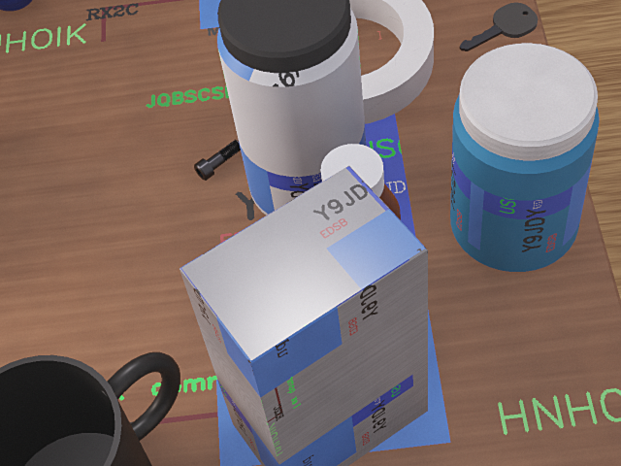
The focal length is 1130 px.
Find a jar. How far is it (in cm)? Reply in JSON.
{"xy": [290, 89], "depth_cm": 56.7}
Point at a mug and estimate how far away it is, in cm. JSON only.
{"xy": [78, 412], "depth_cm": 58.7}
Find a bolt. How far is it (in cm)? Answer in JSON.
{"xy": [215, 160], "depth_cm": 69.8}
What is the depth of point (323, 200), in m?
0.49
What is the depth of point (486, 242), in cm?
62.4
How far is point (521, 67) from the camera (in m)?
0.57
